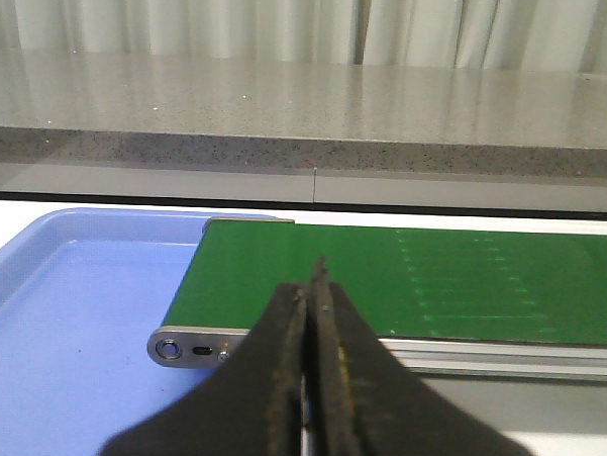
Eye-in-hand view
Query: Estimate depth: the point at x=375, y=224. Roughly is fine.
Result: Roughly 60 centimeters from the viewpoint.
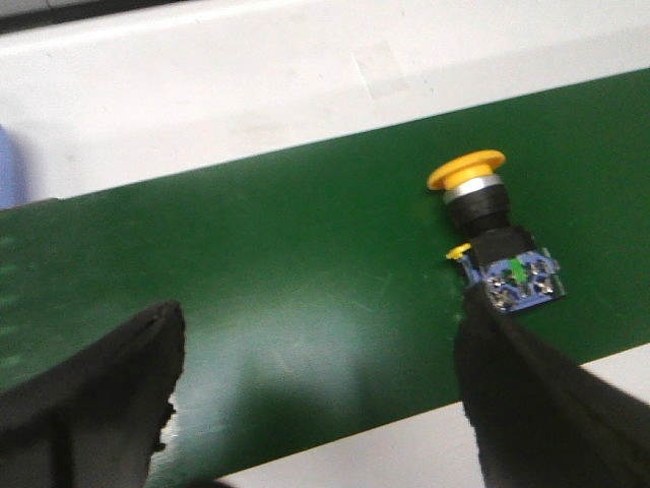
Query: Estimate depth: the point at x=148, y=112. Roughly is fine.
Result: Roughly 35 centimeters from the viewpoint.
